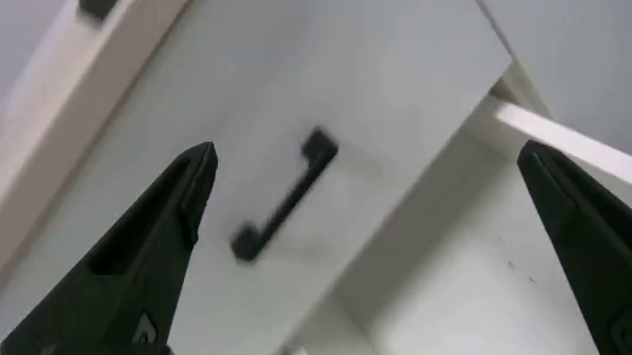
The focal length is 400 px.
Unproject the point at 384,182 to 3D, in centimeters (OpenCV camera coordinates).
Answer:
(5.9, 0.4, 33.4)

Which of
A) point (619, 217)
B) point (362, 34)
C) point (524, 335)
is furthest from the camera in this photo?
point (524, 335)

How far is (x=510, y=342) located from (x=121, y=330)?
430mm

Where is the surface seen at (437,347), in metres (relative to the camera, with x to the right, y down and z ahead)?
(0.142, 0.198, 0.447)

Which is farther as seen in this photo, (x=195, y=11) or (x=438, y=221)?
(x=438, y=221)

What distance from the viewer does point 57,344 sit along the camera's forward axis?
0.213 feet

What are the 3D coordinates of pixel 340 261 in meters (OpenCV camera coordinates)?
(0.023, 0.076, 0.356)

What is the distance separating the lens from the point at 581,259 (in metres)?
0.09

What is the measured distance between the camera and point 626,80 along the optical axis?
1.315 feet

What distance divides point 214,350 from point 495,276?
0.31m

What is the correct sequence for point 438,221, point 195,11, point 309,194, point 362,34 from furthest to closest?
point 438,221 → point 309,194 → point 362,34 → point 195,11

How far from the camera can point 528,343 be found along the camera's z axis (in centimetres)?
38.7

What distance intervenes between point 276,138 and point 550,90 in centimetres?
26.7

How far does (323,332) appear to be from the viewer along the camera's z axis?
18.55 inches

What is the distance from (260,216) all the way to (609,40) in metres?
0.37

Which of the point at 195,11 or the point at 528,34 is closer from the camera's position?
the point at 195,11

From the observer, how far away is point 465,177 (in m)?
0.52

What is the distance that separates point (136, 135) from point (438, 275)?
0.39 m

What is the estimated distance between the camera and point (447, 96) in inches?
12.46

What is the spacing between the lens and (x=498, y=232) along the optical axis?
0.46 meters

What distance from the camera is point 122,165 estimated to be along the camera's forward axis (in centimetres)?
23.9

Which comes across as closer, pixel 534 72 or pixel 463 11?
pixel 463 11

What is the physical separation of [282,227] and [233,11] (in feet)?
0.53
